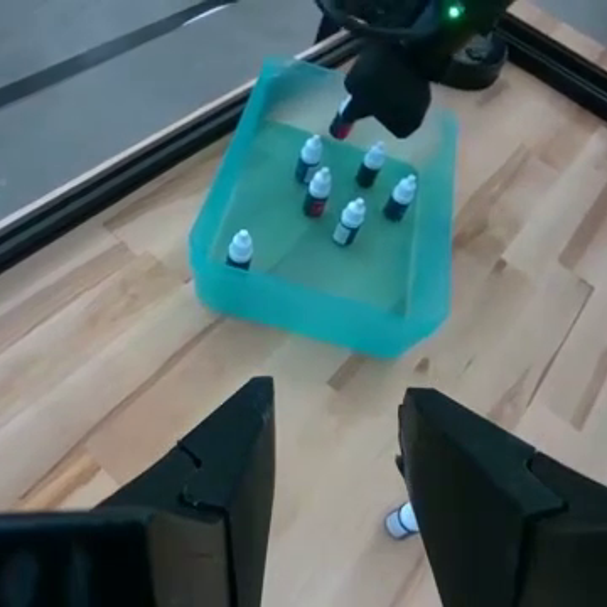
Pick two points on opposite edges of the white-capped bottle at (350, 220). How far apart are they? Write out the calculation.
Actual size ≈ 3.7 cm
Endpoints: (339, 244), (360, 200)
Size in pixels = √((360 − 339)² + (244 − 200)²) = 49 px
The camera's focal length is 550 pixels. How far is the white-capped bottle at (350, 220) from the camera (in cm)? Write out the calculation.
Depth = focal length × actual size / size in pixels = 550 × 3.7 / 49 = 41.5 cm
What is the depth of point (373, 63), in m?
0.345
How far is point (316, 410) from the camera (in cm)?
36.4
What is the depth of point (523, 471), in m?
0.069
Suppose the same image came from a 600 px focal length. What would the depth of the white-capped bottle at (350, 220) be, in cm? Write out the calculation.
Depth = focal length × actual size / size in pixels = 600 × 3.7 / 49 = 45.3 cm
